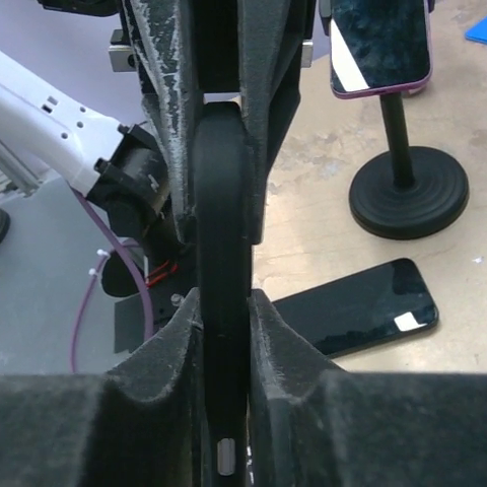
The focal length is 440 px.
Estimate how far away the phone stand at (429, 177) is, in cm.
43.1
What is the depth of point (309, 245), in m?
0.455
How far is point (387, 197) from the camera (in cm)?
42.9
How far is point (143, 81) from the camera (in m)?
0.163
